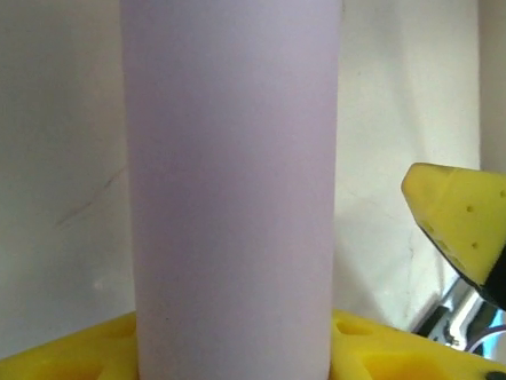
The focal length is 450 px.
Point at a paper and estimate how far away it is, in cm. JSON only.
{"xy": [228, 175], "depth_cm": 5.1}
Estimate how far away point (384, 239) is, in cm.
34.5
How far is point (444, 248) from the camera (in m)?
0.213
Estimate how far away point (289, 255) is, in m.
0.055
